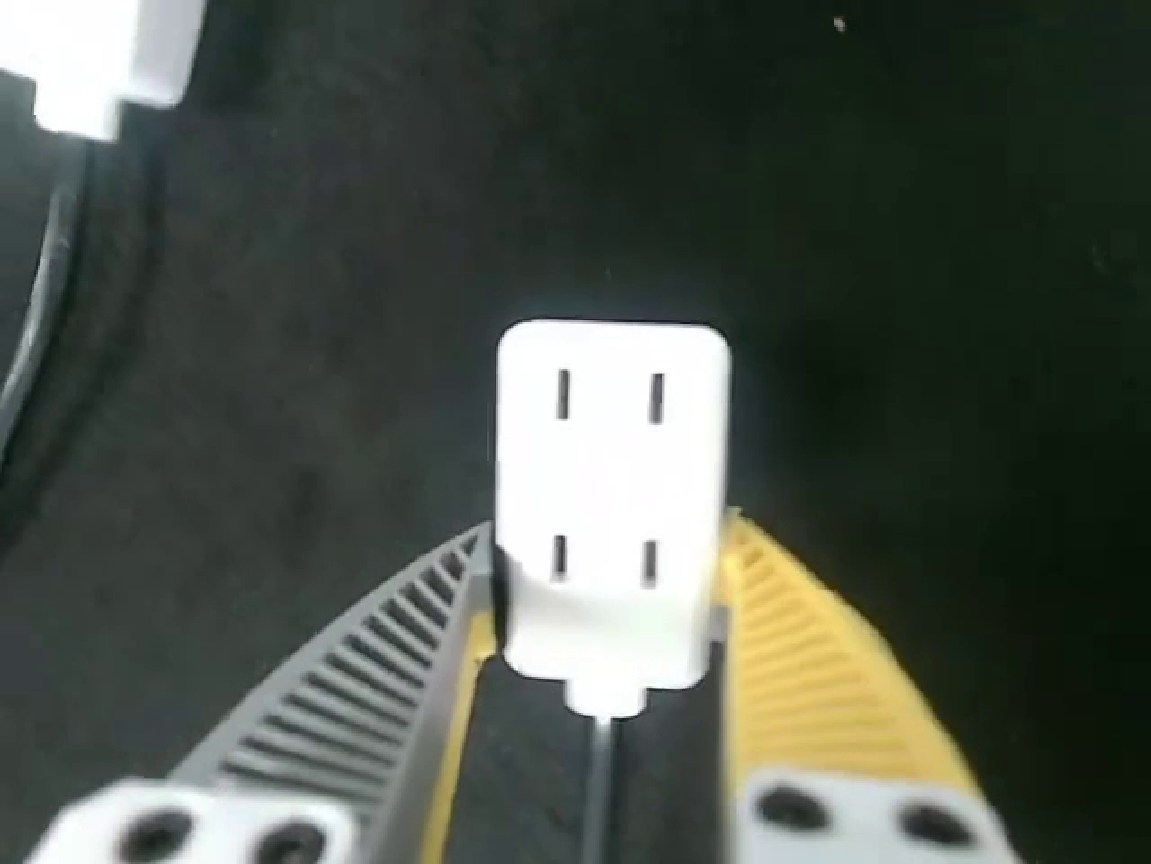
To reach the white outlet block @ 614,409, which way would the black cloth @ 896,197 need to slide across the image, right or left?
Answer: left
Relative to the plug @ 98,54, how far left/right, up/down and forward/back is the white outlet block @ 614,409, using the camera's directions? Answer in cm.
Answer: right 7.7, down 5.3 and back 1.0
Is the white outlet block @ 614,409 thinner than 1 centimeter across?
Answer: No
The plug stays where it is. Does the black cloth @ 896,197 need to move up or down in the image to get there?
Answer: up
